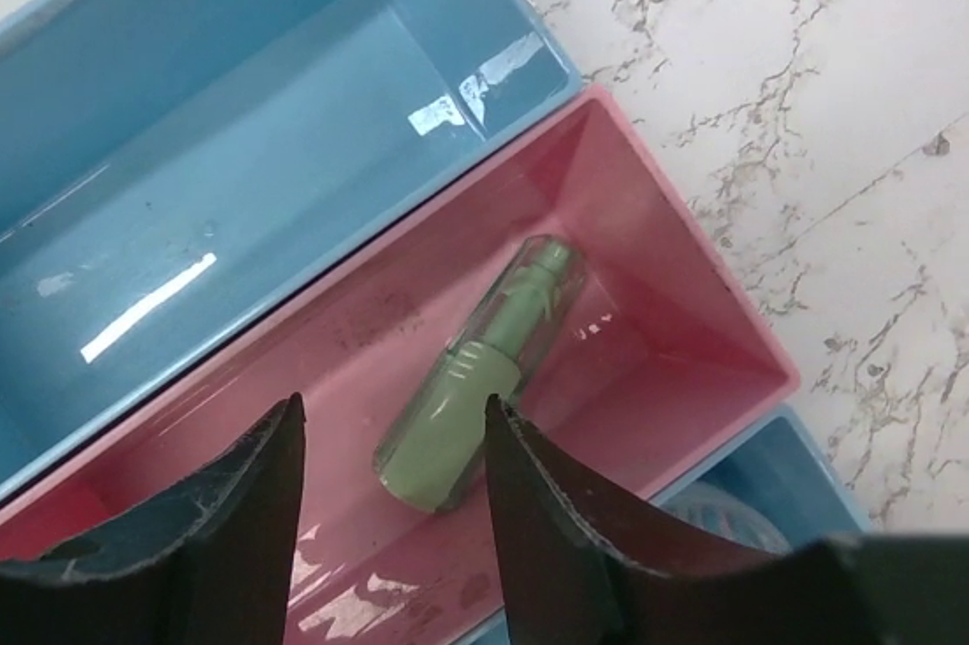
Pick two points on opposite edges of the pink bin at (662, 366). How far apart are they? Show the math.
Physical span: about 7.4 cm
Edges: (272, 314), (488, 616)
Span in pixels = sqrt((488 - 272)^2 + (616 - 314)^2) = 371 px
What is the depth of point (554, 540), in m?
0.082
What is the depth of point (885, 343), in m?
0.216
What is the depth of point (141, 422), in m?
0.132
